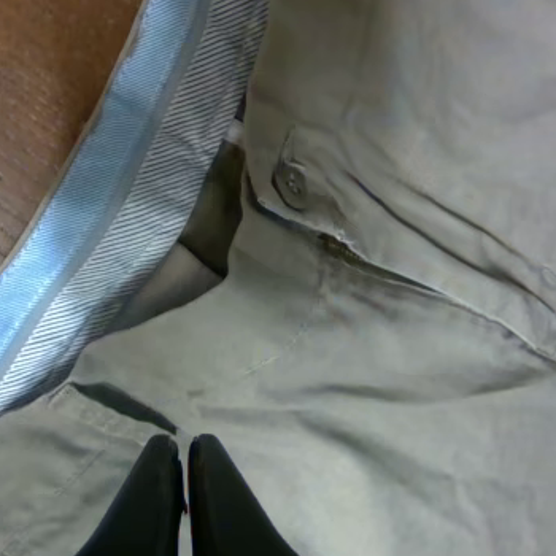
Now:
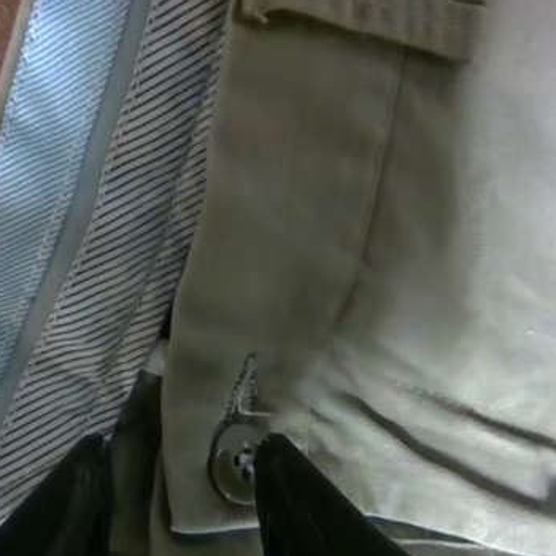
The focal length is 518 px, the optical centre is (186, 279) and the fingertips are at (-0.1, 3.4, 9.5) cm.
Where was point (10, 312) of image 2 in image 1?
[150, 94]
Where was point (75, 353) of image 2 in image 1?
[186, 122]
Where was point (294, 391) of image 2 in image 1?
[316, 158]
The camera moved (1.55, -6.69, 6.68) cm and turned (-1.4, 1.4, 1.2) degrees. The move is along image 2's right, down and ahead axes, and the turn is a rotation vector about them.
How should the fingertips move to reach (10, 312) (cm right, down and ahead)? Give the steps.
Same point in image 1: (150, 94)
Lens distortion: small
Corrected for the turn = (150, 94) rotated by (1.4, -1.4, -1.2) degrees = (133, 80)
Disparity in y = 80 - 312 = -232 px
Pixels from centre = 80 - 279 = -199 px
Depth = (focal length * move down - pixels from centre * move ahead) / disparity = (518 * (-6.69) - (-199) * 6.68) / (-232) = (-3465.42 - (-1329.32)) / (-232) = -2136.1 / (-232) = 9.2 cm
Right of the camera = (x - centre x) * depth / focal length = (10 - 186) * 9.2 / 518 = -3.1 cm
Down from the camera = (y - centre y) * depth / focal length = (312 - 279) * 9.2 / 518 = 0.6 cm
From the fingertips = (right, down, depth) - fingertips = (-3.1, 0.6, 9.2) - (-0.1, 3.4, 9.5) = (-3.0, -2.8, -0.3) cm
Between the fingers? no
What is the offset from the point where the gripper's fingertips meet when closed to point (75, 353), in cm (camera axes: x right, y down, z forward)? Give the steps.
Same point in image 1: (186, 122)
Lens distortion: small
Corrected for the turn = (186, 122) rotated by (1.4, -1.4, -1.2) degrees = (170, 108)
Disparity in y = 108 - 353 = -245 px
Pixels from centre = 108 - 279 = -171 px
Depth = (focal length * move down - pixels from centre * move ahead) / disparity = (518 * (-6.69) - (-171) * 6.68) / (-245) = (-3465.42 - (-1142.28)) / (-245) = -2323.14 / (-245) = 9.5 cm
Right of the camera = (x - centre x) * depth / focal length = (75 - 186) * 9.5 / 518 = -2.0 cm
Down from the camera = (y - centre y) * depth / focal length = (353 - 279) * 9.5 / 518 = 1.4 cm
From the fingertips = (right, down, depth) - fingertips = (-2.0, 1.4, 9.5) - (-0.1, 3.4, 9.5) = (-1.9, -2.0, 0.0) cm
Between the fingers? maybe
